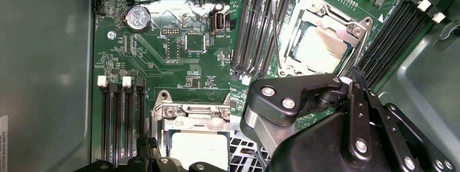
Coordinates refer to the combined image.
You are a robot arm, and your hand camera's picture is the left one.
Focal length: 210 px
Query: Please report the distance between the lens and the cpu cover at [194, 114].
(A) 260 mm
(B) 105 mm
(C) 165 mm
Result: C
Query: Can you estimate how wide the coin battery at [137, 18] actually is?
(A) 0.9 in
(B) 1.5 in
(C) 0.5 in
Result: A
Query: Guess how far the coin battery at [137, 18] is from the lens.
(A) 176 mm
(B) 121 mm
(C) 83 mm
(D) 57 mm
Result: A
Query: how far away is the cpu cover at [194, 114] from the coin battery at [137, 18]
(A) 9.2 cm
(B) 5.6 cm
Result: A
